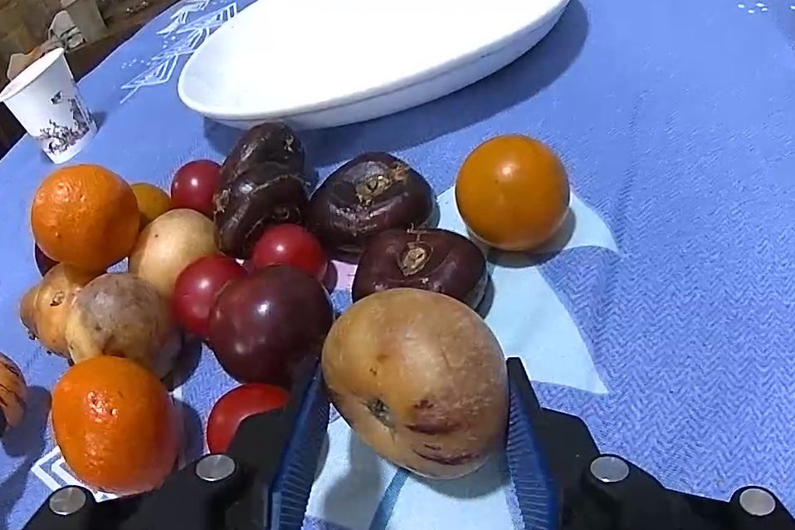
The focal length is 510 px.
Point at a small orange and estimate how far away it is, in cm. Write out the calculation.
Position in the image: (510, 191)
Endpoints: (512, 135), (512, 250)
Span in the image = 250 - 135 = 115 px
Real span: about 3.7 cm
Depth = focal length * real span / span in the image = 510 * 3.7 / 115 = 16.4 cm
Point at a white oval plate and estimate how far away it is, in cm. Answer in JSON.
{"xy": [391, 30], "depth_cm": 32.4}
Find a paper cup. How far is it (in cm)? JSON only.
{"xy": [40, 97], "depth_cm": 32.5}
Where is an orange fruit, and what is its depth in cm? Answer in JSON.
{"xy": [114, 416], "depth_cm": 12.4}
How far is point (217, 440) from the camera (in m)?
0.121
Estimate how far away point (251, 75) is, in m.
0.329
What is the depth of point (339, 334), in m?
0.118
